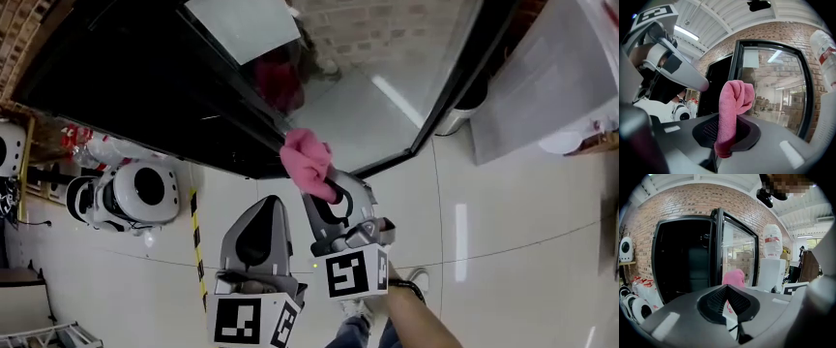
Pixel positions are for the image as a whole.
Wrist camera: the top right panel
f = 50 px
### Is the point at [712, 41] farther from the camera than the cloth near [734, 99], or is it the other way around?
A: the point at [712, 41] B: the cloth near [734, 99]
A

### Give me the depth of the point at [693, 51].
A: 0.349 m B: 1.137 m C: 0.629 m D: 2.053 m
D

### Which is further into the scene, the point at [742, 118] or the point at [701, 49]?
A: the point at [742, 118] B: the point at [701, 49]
B

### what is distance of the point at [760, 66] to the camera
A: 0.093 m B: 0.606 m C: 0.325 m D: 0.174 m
D

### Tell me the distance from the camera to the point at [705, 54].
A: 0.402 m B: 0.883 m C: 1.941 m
C

